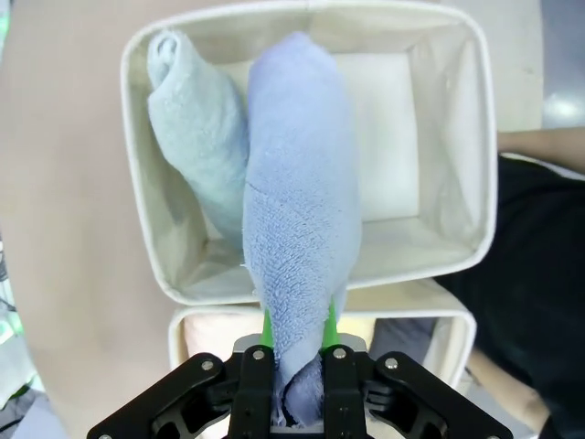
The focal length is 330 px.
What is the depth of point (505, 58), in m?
1.140
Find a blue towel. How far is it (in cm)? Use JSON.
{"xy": [302, 197], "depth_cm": 14.9}
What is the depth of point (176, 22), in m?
0.191
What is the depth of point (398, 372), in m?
0.094
